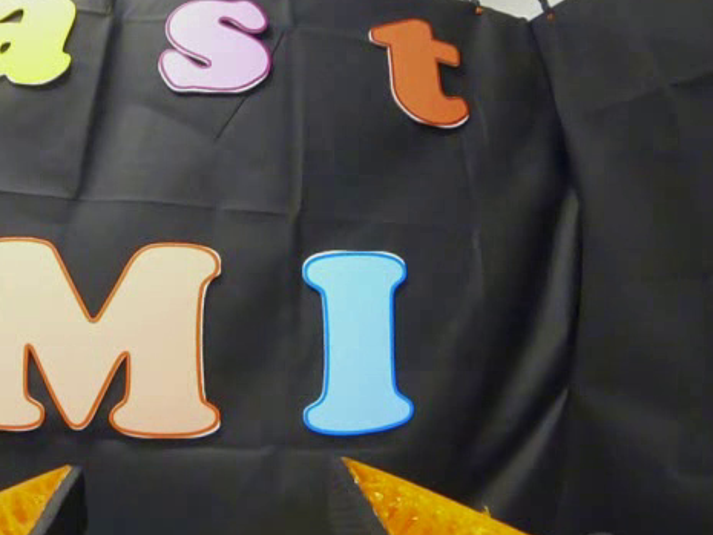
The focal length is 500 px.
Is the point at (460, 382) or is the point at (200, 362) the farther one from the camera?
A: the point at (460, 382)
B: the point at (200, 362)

A: the point at (460, 382)

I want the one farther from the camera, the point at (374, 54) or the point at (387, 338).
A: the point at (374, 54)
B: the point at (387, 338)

A: the point at (374, 54)

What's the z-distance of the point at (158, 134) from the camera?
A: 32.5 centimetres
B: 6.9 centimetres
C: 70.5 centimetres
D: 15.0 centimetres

C: 70.5 centimetres

